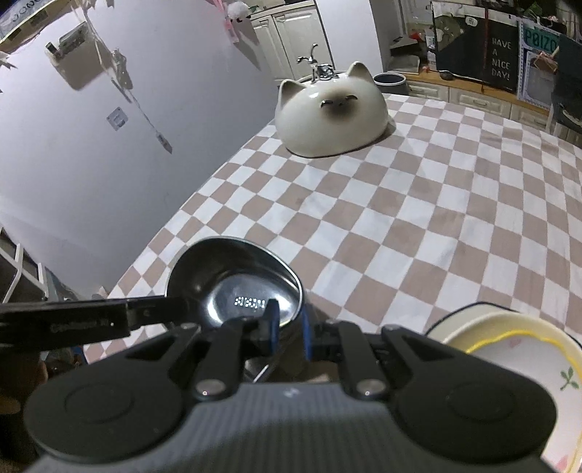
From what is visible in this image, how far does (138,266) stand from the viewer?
37.2cm

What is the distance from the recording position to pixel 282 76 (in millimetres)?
2297

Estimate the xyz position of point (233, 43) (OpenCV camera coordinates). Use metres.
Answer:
(-0.222, -0.778, 0.806)

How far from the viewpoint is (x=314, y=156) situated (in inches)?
15.47

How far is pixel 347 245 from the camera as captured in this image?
289mm

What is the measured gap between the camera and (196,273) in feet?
0.667

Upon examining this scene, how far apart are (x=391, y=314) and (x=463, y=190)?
189 millimetres

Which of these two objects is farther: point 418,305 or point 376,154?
point 376,154

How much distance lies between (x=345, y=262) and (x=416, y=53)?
7.273 ft

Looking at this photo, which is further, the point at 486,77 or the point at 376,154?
the point at 486,77

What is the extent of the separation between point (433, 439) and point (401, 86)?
201.9 centimetres

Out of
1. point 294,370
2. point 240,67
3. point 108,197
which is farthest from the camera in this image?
point 240,67

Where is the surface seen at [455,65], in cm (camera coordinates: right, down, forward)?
(115.0, -127.2, 131.7)

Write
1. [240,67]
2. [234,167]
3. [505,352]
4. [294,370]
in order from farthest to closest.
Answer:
1. [240,67]
2. [234,167]
3. [294,370]
4. [505,352]

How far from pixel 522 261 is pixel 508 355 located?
134mm

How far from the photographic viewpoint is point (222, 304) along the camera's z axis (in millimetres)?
205

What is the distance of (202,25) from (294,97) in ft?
2.393

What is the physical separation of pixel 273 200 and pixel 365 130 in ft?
0.553

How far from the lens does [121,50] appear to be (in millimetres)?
519

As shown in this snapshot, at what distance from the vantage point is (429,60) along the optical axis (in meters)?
1.479

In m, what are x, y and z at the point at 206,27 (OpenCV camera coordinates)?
(-0.303, -0.776, 0.686)

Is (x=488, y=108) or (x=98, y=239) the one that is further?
(x=488, y=108)

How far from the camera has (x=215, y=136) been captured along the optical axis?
93.4 cm
